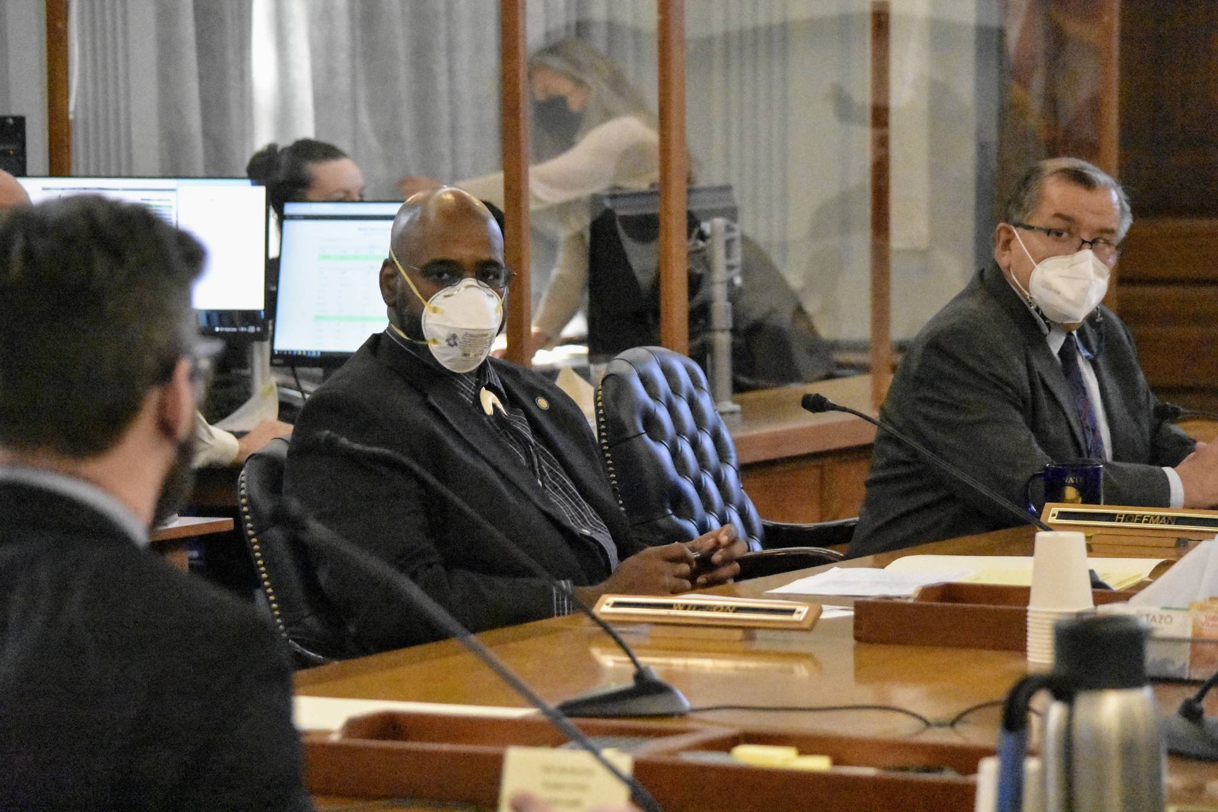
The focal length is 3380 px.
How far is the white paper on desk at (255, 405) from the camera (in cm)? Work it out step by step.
Edge pixels: (216, 426), (275, 378)
Actual size ≈ 18.9 cm
Apparent size = √((275 − 216)² + (426 − 378)²) = 76 px
Distance = focal length × actual size / apparent size = 3380 × 18.9 / 76 = 840.6 cm
